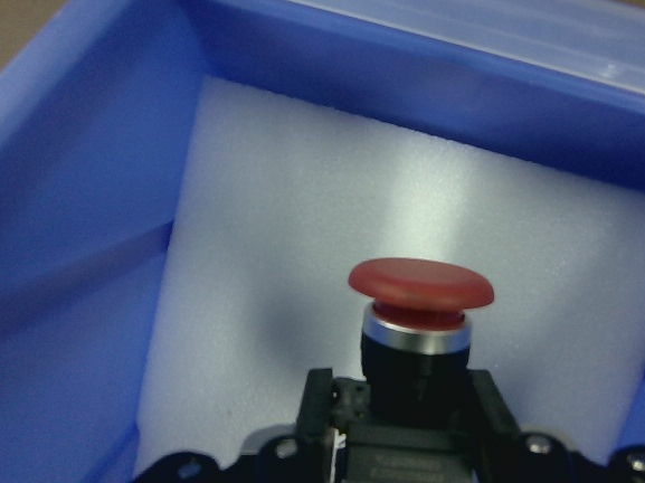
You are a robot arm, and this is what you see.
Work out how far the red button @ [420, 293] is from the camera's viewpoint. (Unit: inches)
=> It's roughly 5.7 in from the lens.
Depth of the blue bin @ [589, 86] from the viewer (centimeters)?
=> I'd estimate 13.5 cm.
